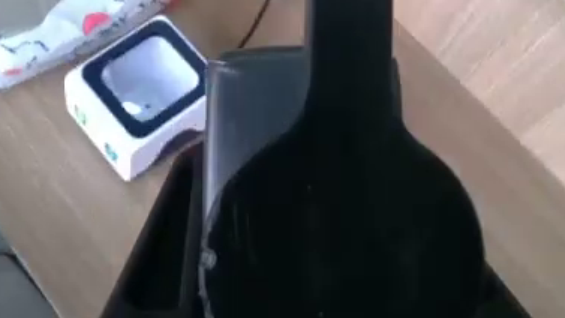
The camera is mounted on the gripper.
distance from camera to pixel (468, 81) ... 56 centimetres.
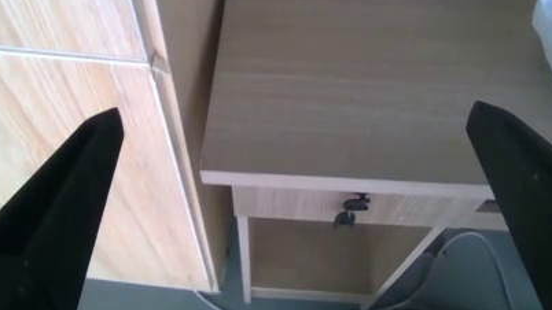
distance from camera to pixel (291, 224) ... 107 centimetres.
